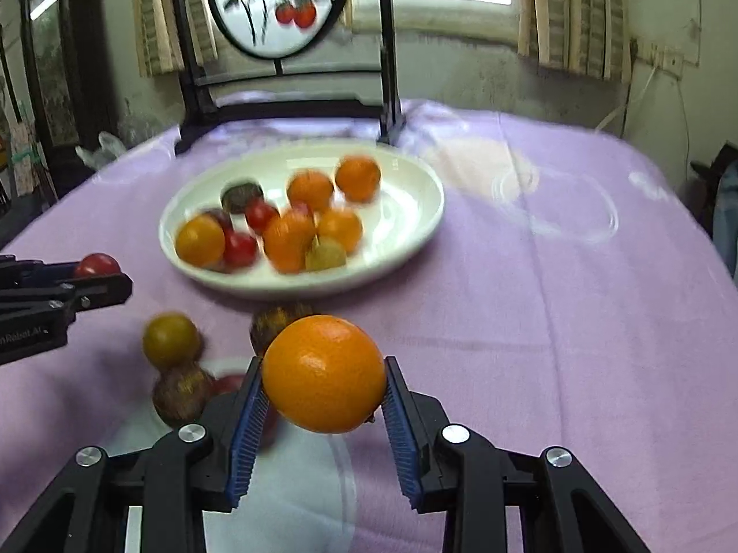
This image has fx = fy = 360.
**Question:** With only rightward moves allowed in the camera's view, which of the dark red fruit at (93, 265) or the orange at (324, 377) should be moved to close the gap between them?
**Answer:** the dark red fruit

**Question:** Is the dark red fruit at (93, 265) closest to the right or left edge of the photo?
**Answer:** left

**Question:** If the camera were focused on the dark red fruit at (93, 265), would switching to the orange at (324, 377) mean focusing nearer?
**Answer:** yes

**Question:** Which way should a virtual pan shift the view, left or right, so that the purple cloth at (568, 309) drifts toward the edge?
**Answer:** left

